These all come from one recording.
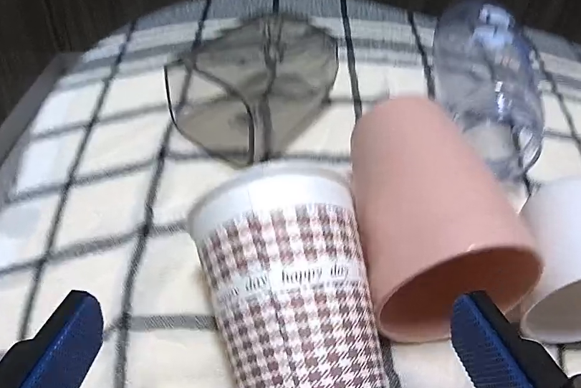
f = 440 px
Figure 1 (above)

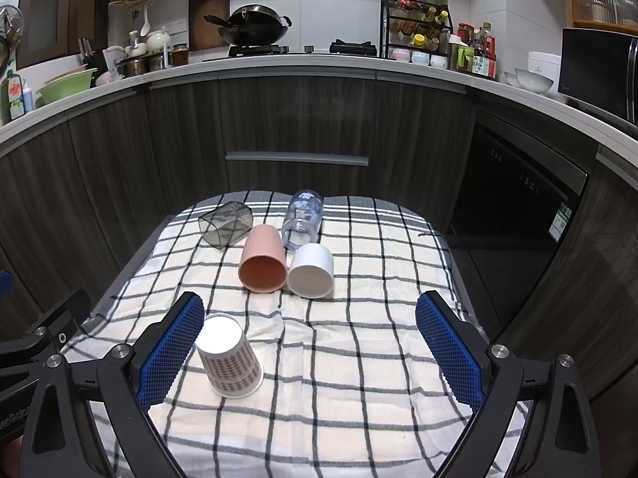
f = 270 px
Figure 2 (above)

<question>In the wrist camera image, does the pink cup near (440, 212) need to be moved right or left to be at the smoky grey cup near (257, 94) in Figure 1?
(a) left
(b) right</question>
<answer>(a) left</answer>
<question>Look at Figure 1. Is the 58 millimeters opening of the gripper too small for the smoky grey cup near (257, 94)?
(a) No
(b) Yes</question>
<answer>(b) Yes</answer>
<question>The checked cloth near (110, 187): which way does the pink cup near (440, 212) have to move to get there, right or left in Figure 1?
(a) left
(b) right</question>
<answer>(a) left</answer>
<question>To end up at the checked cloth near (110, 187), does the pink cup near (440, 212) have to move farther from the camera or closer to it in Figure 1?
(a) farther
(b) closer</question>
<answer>(a) farther</answer>
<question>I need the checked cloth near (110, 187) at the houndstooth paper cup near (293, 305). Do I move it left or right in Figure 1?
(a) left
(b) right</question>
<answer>(b) right</answer>
